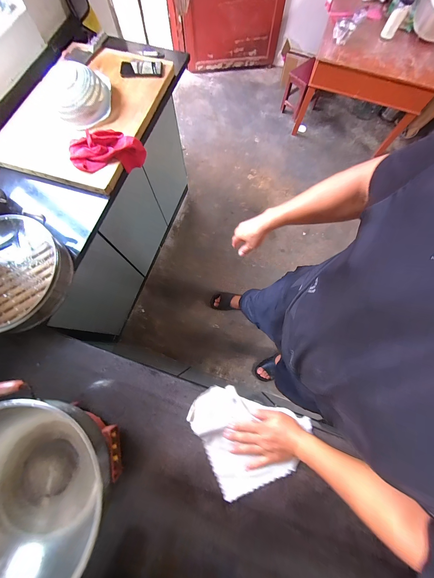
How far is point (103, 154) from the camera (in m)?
0.698
